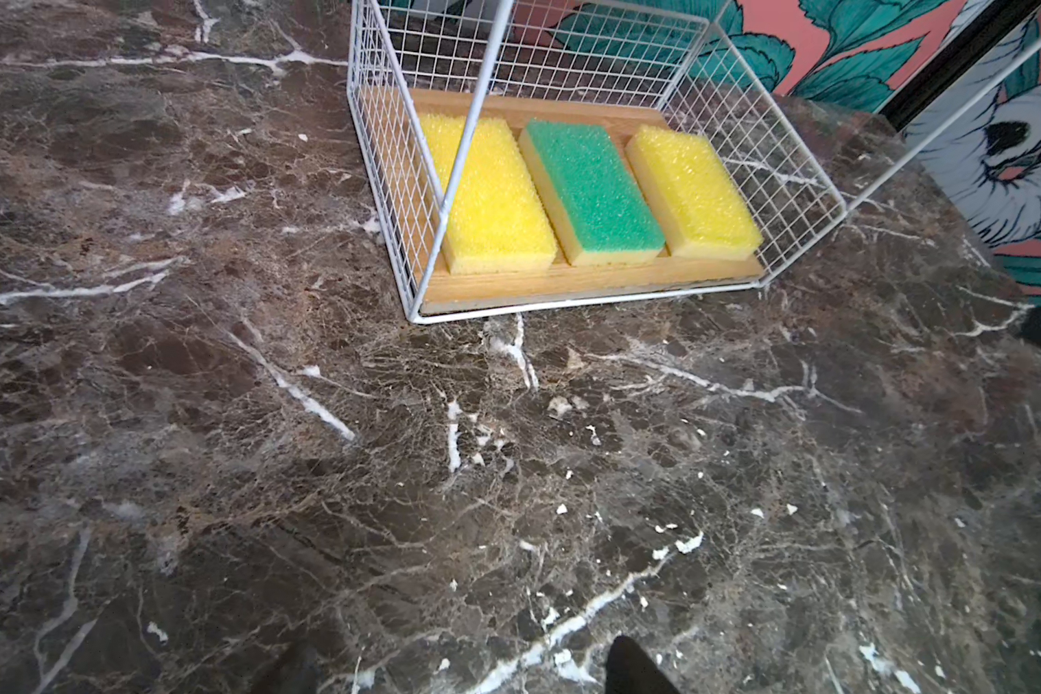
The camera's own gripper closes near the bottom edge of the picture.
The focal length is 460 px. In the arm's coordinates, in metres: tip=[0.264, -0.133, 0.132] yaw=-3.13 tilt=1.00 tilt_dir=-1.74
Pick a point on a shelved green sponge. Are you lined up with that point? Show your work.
Shelved green sponge: at (605, 224)
Going straight down, the gripper lands at: (377, 672)
Error right in the image ≈ 0.132 m
Error up in the image ≈ 0.250 m
Image right, in the arm's axes = (cos(yaw), sin(yaw)) = (cos(-3.13), sin(-3.13)) = (-1.000, -0.012)
Image up, in the arm's axes = (-sin(yaw), cos(yaw)) = (0.012, -1.000)
Move = error right × image right + error up × image up = 0.132 × (-1.000, -0.012) + 0.250 × (0.012, -1.000) = (-0.129, -0.252) m
Goal = tip + move = (0.264, -0.133) + (-0.129, -0.252) = (0.135, -0.385) m
Length of the move = √((-0.129)² + (-0.252)²) = 0.283 m
Lined up (within 0.02 m)? 0.283 ≥ 0.02, so no
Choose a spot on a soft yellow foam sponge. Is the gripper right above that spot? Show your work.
Soft yellow foam sponge: at (687, 187)
Going straight down, the gripper lands at: (377, 672)
Error right in the image ≈ 0.211 m
Error up in the image ≈ 0.305 m
Image right, in the arm's axes = (cos(yaw), sin(yaw)) = (cos(-3.13), sin(-3.13)) = (-1.000, -0.012)
Image up, in the arm's axes = (-sin(yaw), cos(yaw)) = (0.012, -1.000)
Move = error right × image right + error up × image up = 0.211 × (-1.000, -0.012) + 0.305 × (0.012, -1.000) = (-0.207, -0.308) m
Goal = tip + move = (0.264, -0.133) + (-0.207, -0.308) = (0.057, -0.441) m
Length of the move = √((-0.207)² + (-0.308)²) = 0.371 m
Lined up (within 0.02 m)? 0.371 ≥ 0.02, so no
